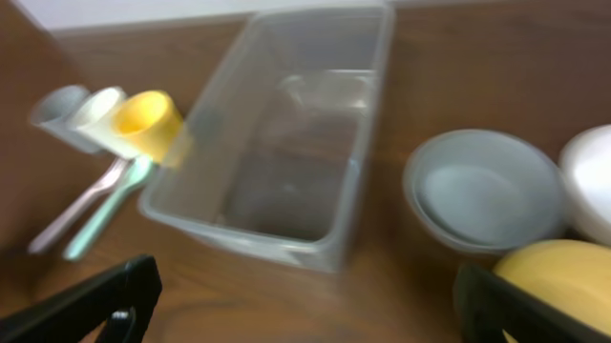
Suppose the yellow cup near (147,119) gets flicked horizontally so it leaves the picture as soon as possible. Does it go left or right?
left
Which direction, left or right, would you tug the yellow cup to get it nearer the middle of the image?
right
